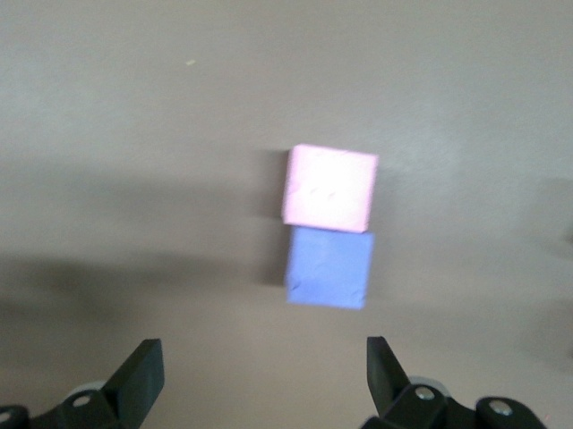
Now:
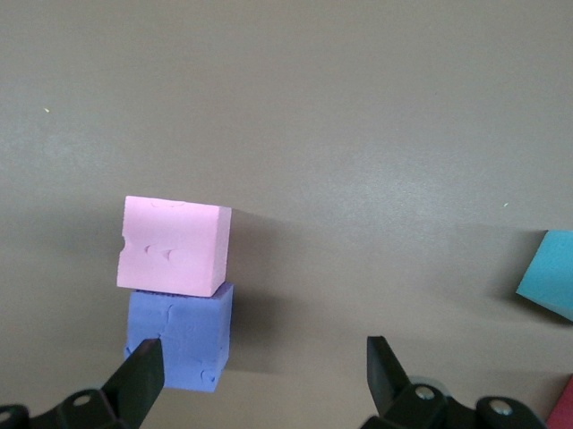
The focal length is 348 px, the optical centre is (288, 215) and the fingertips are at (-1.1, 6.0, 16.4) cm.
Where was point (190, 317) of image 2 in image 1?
[345, 249]
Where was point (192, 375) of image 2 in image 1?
[345, 296]
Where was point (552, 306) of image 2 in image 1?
out of view
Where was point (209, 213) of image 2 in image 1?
[366, 161]
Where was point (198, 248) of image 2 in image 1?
[356, 191]
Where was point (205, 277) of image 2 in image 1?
[360, 216]
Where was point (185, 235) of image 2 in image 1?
[345, 180]
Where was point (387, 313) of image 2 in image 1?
[482, 252]
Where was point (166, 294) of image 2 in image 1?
[327, 230]
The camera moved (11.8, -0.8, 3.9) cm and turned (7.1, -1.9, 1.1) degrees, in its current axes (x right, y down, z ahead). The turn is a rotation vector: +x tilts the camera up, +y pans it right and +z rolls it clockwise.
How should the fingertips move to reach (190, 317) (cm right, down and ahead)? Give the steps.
In image 1: (345, 249)
Lens distortion: small
Without the rotation = (345, 249) rotated by (-7.1, 1.9, -1.1) degrees = (359, 292)
Parallax in x = 359 − 190 = 169 px
Pixels from centre = 359 − 288 = 71 px
Depth = (focal length × move right − pixels from centre × move ahead) ÷ parallax = (348 × 11.8 − 71 × 3.9) ÷ 169 = (4106.4 − 276.9) ÷ 169 = 3829.5 ÷ 169 = 22.7 cm
Right of the camera = (x − centre x) × depth ÷ focal length = (190 − 288) × 22.7 ÷ 348 = -6.4 cm
Down from the camera = (y − centre y) × depth ÷ focal length = (317 − 215) × 22.7 ÷ 348 = 6.7 cm
Offset = (right, down, depth) − fingertips = (-6.4, 6.7, 22.7) − (-1.1, 6.0, 16.4) = (-5.3, 0.7, 6.3) cm
Between the fingers? no
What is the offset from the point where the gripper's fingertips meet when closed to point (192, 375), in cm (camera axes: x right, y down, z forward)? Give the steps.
In image 1: (345, 296)
Lens distortion: small
Without the rotation = (345, 296) rotated by (-7.1, 1.9, -1.1) degrees = (361, 342)
Parallax in x = 361 − 192 = 169 px
Pixels from centre = 361 − 288 = 73 px
Depth = (focal length × move right − pixels from centre × move ahead) ÷ parallax = (348 × 11.8 − 73 × 3.9) ÷ 169 = (4106.4 − 284.7) ÷ 169 = 3821.7 ÷ 169 = 22.6 cm
Right of the camera = (x − centre x) × depth ÷ focal length = (192 − 288) × 22.6 ÷ 348 = -6.2 cm
Down from the camera = (y − centre y) × depth ÷ focal length = (375 − 215) × 22.6 ÷ 348 = 10.4 cm
Offset = (right, down, depth) − fingertips = (-6.2, 10.4, 22.6) − (-1.1, 6.0, 16.4) = (-5.1, 4.4, 6.2) cm
Between the fingers? no
